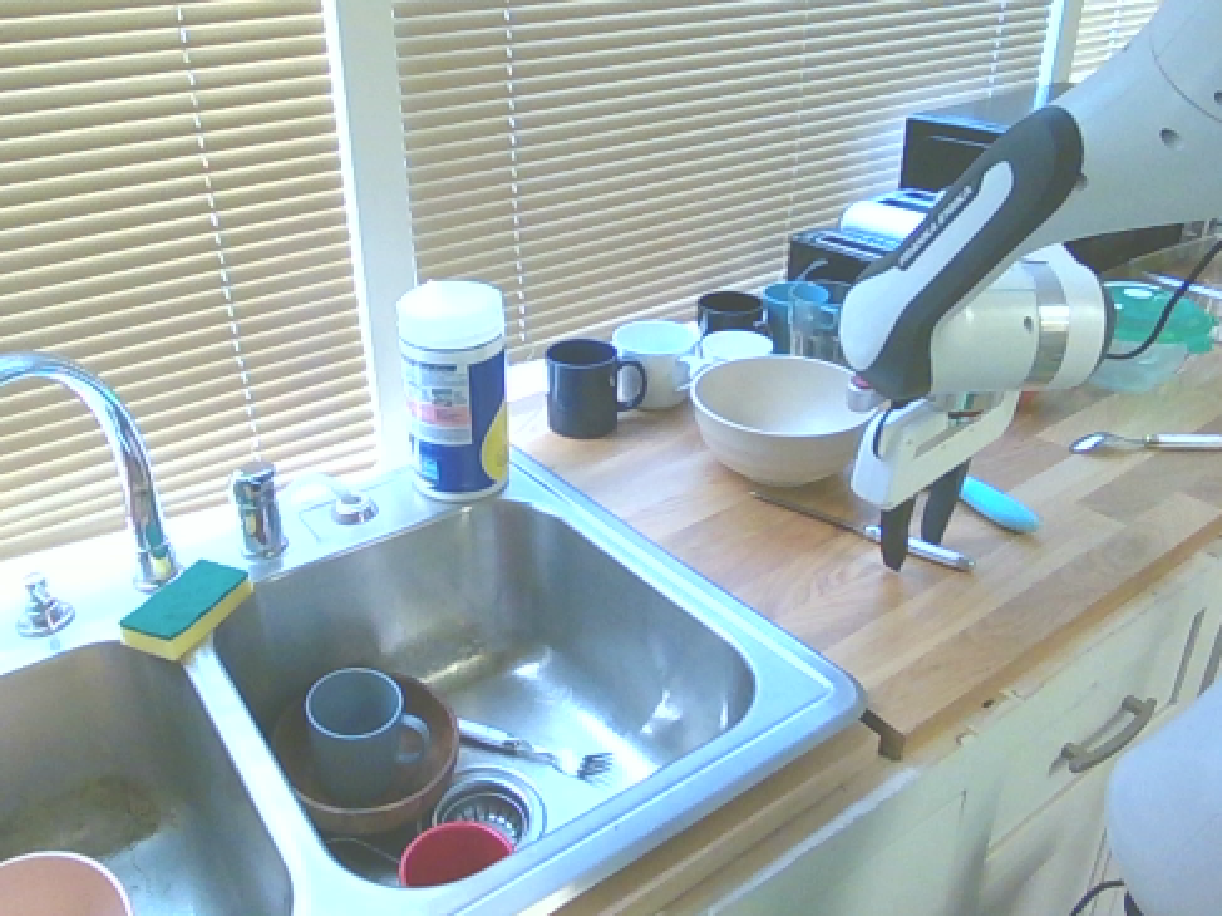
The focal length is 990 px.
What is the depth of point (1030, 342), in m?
0.666
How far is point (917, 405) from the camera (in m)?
0.804
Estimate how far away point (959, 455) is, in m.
0.855
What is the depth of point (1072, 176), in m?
0.525
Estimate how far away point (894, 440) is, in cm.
78.2
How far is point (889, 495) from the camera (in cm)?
79.7
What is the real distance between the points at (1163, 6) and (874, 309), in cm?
24.5
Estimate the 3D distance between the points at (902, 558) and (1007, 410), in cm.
16.3
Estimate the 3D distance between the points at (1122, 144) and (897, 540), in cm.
44.6
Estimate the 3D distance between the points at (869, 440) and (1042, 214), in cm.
29.2
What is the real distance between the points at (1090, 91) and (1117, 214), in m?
0.067
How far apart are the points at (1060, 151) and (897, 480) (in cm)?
34.0
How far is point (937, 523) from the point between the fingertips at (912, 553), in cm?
3.9
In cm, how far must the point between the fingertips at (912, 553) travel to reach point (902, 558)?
4.6
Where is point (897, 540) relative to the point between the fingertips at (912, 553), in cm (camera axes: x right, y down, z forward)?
-3.5, -2.1, -5.0
